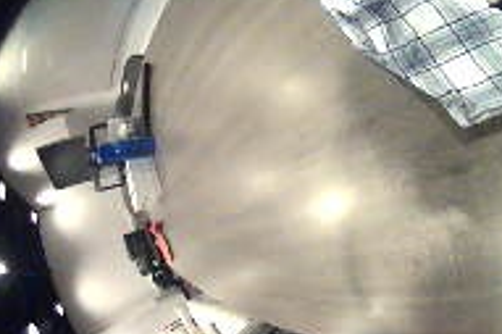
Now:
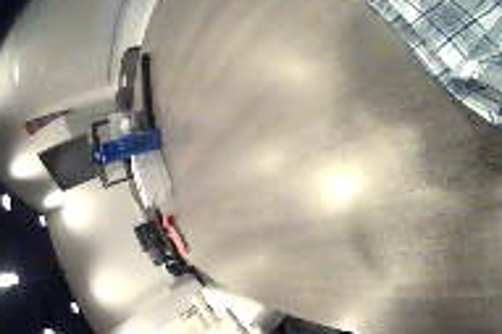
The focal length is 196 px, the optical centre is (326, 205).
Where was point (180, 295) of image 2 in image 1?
[165, 307]
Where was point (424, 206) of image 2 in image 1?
[395, 214]
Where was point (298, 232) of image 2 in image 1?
[279, 240]
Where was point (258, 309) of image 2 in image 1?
[243, 325]
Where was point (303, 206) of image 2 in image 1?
[285, 214]
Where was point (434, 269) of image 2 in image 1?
[408, 277]
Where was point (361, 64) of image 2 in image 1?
[340, 83]
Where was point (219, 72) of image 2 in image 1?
[215, 85]
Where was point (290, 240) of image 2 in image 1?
[272, 248]
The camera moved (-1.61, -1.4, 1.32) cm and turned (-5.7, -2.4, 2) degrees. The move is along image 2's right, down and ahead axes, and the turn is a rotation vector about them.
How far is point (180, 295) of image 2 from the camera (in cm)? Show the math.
In image 1: (165, 307)
Lens distortion: too large to triangulate
Estimated depth ≈ 346.8 cm
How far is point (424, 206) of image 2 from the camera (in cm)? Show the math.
In image 1: (395, 214)
Lens distortion: too large to triangulate
Estimated depth ≈ 18.2 cm
